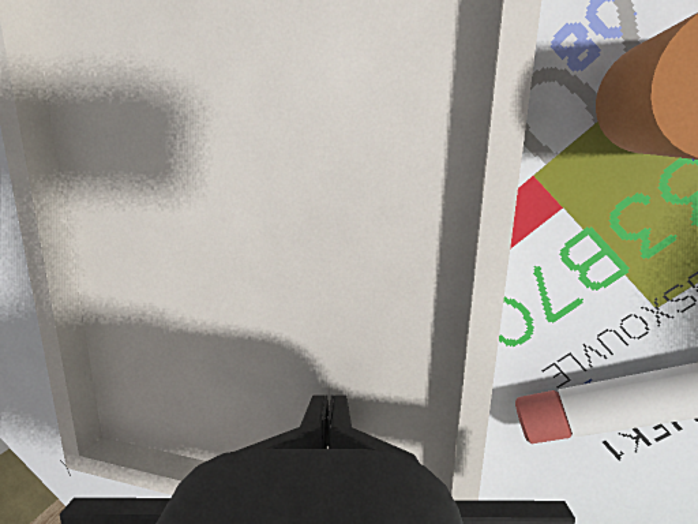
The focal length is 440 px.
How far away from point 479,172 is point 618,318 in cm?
5.6

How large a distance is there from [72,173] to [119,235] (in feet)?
0.086

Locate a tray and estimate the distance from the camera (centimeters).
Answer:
(266, 219), 13.8 centimeters

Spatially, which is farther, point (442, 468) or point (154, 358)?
point (154, 358)

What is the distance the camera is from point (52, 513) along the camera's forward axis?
4.605 feet

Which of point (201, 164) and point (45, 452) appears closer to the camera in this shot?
point (201, 164)

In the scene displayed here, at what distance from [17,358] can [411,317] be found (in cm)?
17.3

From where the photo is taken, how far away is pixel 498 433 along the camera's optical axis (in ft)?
0.460

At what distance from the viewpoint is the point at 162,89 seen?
13.6 cm

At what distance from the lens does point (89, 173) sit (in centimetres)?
15.1

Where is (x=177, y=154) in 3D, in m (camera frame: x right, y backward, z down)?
(-0.054, -0.140, -0.034)

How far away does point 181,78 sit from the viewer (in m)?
0.133

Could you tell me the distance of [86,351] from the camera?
173 millimetres

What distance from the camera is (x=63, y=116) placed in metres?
0.148

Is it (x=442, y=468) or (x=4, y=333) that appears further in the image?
(x=4, y=333)

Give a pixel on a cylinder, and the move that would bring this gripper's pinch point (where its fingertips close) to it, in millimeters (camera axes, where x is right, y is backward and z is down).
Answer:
(655, 94), offset (59, 72, -80)

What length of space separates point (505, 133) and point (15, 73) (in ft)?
0.480

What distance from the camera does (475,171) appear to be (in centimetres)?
11.8

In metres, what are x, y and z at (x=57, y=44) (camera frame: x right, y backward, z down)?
(-0.093, -0.141, -0.069)
